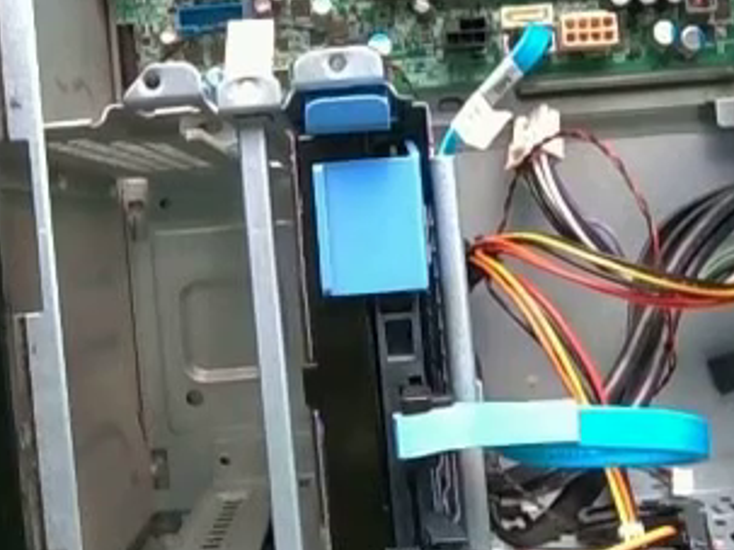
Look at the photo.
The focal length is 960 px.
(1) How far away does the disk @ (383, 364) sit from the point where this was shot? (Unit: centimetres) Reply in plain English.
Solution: The z-distance from the camera to the disk @ (383, 364) is 19.4 cm.
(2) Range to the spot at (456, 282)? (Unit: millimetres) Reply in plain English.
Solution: The spot at (456, 282) is at a depth of 198 mm.
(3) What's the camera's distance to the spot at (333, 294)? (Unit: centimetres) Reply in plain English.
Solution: Seen from the camera, the spot at (333, 294) lies at a depth of 18.8 cm.
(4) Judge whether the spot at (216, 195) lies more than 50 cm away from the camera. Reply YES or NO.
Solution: NO
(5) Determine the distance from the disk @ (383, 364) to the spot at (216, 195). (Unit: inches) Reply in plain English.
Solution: The estimated distance from the spot at (216, 195) to the disk @ (383, 364) is 6.5 in.
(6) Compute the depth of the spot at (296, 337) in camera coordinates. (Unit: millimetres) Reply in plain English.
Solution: The spot at (296, 337) sits 196 mm from the camera.
